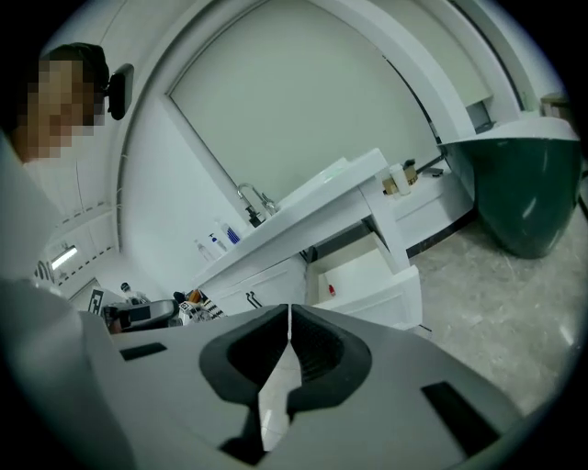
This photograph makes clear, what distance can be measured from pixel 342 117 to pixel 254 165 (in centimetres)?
72.3

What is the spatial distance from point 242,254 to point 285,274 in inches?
6.63

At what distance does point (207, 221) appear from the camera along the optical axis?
1.076 m

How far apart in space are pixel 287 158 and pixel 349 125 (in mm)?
492

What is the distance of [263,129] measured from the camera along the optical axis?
2.815 ft

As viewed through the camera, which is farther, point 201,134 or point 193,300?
point 193,300

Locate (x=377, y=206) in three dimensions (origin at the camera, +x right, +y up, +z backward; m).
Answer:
(0.224, 0.080, -0.332)

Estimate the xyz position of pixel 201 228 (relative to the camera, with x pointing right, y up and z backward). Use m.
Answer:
(-0.821, 0.073, -1.124)

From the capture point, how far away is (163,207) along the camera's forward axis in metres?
1.146

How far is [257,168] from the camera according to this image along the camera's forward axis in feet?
3.266

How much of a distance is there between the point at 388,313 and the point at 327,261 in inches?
10.44

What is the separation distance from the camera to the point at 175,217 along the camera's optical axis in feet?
3.788

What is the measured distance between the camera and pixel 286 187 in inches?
40.33

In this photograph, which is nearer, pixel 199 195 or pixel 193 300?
pixel 199 195

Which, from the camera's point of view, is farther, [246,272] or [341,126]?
[341,126]

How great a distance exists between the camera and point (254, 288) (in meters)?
0.573

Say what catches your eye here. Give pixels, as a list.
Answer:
- dark green rounded tub (523, 192)

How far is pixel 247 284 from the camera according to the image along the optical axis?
0.568m
